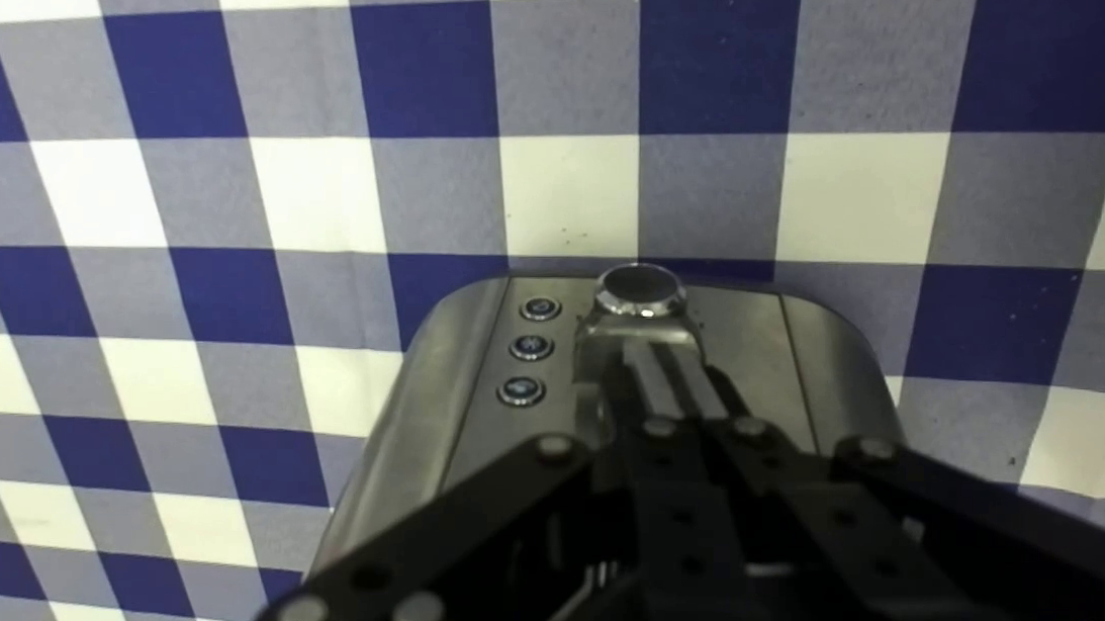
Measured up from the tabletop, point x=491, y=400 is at 8.1 cm.
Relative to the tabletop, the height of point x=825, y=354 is 4.8 cm.
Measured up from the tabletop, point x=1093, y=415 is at 0.0 cm.
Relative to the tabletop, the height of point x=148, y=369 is 0.0 cm.
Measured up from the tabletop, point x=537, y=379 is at 7.5 cm.
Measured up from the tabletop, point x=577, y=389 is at 7.7 cm.
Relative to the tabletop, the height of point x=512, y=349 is 6.1 cm.
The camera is 22.6 cm above the tabletop.
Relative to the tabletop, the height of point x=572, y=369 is 7.0 cm.
